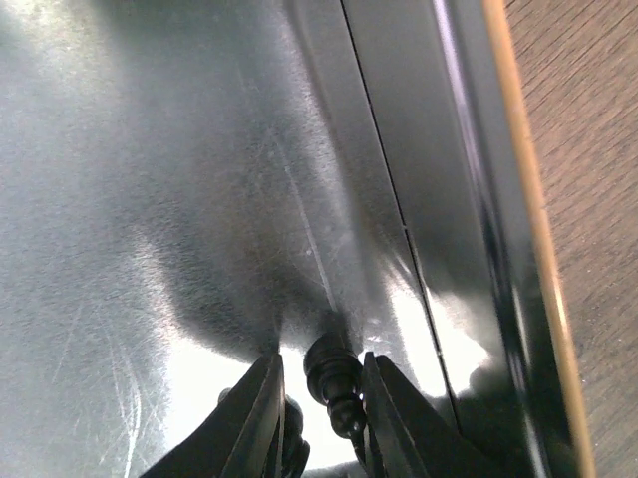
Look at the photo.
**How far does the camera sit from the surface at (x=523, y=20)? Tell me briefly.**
0.103 m, roughly.

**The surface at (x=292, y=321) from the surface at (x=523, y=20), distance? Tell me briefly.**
Around 0.102 m.

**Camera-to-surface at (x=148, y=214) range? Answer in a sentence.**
It's 0.095 m away.

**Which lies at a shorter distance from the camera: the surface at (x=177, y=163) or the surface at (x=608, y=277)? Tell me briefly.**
the surface at (x=177, y=163)

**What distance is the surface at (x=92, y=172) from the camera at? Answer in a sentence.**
That's 0.091 m.

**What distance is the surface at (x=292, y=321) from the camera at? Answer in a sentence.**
That's 0.106 m.

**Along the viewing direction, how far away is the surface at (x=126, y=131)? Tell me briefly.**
0.090 m, roughly.

